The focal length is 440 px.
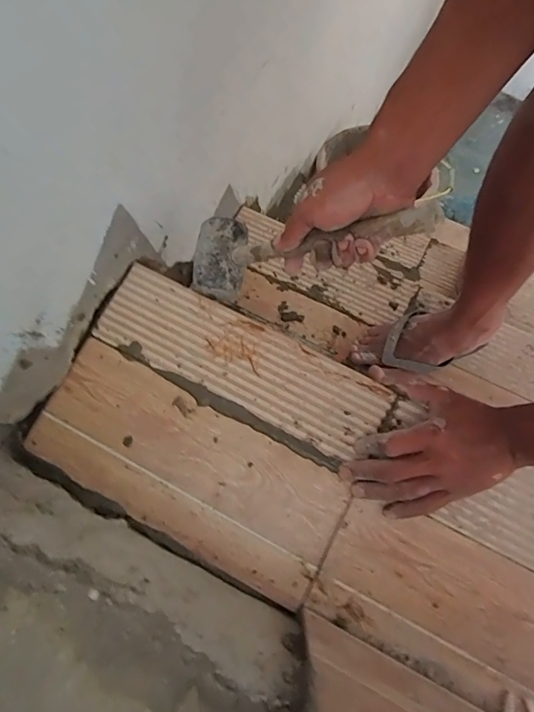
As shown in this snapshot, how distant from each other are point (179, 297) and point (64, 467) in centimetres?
22.7

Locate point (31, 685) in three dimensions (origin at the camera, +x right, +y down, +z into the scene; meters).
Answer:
(-0.138, 0.194, 0.260)

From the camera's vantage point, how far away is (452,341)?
0.634m

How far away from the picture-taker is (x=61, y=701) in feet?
0.843

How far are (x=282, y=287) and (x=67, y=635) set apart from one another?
0.587 meters

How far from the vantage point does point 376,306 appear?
744mm

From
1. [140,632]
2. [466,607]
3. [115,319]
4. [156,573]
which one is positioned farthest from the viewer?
[115,319]

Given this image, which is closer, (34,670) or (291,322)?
(34,670)

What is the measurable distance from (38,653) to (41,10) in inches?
20.57

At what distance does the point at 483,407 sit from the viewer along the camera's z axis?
0.438 metres

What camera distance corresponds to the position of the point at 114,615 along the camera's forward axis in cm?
29.1

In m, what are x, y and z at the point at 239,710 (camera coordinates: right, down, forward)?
(-0.016, 0.213, 0.267)

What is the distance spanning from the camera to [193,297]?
0.522 m

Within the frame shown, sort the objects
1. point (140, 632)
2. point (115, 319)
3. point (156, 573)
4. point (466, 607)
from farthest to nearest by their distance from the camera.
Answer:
point (115, 319)
point (466, 607)
point (156, 573)
point (140, 632)

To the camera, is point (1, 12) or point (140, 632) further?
point (1, 12)

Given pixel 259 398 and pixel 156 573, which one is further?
pixel 259 398

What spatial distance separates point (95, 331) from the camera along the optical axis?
51.5 cm

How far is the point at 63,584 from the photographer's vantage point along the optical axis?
296 mm

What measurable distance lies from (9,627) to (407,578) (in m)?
0.352

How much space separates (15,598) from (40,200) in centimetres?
46.9

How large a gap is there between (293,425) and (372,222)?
22.2 centimetres

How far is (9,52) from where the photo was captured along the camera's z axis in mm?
421

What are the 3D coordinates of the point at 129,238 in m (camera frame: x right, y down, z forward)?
(-0.155, -0.132, 0.497)
